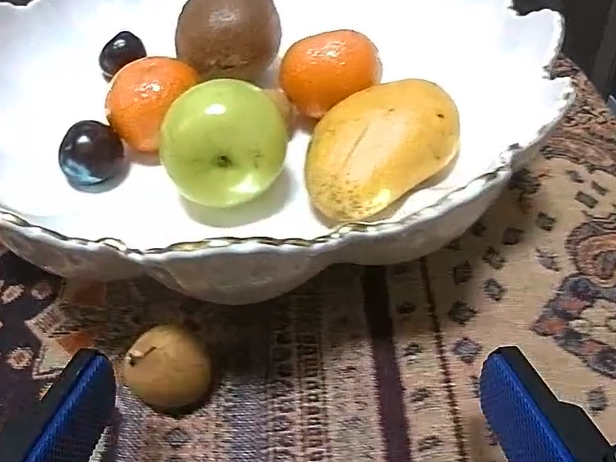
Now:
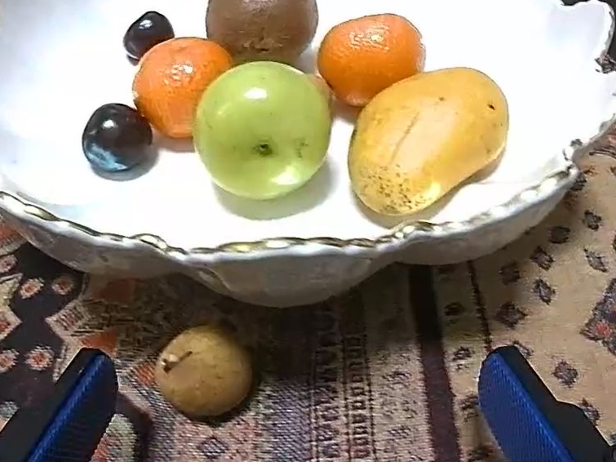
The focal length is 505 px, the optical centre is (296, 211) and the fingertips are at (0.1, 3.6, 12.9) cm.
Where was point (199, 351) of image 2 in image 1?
[162, 346]
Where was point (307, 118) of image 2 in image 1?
[261, 131]
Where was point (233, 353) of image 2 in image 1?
[193, 348]
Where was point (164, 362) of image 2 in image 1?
[130, 357]
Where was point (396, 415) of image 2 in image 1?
[349, 406]
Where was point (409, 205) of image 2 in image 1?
[360, 210]
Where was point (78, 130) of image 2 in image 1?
[55, 145]
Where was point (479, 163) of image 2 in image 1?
[429, 170]
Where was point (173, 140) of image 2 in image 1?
[143, 154]
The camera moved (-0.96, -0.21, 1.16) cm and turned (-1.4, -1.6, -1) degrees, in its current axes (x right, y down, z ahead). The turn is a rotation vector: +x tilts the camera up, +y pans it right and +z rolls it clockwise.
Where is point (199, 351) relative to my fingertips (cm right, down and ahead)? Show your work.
In image 1: (162, 346)
Lens distortion: too large to triangulate
Depth ≈ 12.7 cm
Right of the camera ≈ -2.5 cm
Down from the camera ≈ 3.7 cm
From the fingertips = (right, down, depth) - fingertips = (-2.5, 3.7, 12.7) - (0.1, 3.6, 12.9) = (-2.6, 0.1, -0.2) cm
Between the fingers? maybe
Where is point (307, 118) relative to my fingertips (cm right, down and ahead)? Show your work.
In image 1: (261, 131)
Lens distortion: small
With the camera's turn undone = (261, 131) rotated by (1.4, 1.6, 1) degrees = (277, 118)
Parallax in x = 277 - 307 = -30 px
Pixels from centre = 277 - 296 = -19 px
Depth = (focal length × move right - pixels from centre × move ahead) / parallax = (505 × (-0.96) - (-19) × 1.16) / (-30) = (-484.8 - (-22.04)) / (-30) = -462.76 / (-30) = 15.4 cm
Right of the camera = (x - centre x) × depth / focal length = (307 - 296) × 15.4 / 505 = 0.3 cm
Down from the camera = (y - centre y) × depth / focal length = (118 - 211) × 15.4 / 505 = -2.8 cm
From the fingertips = (right, down, depth) - fingertips = (0.3, -2.8, 15.4) - (0.1, 3.6, 12.9) = (0.2, -6.4, 2.5) cm
Between the fingers? no
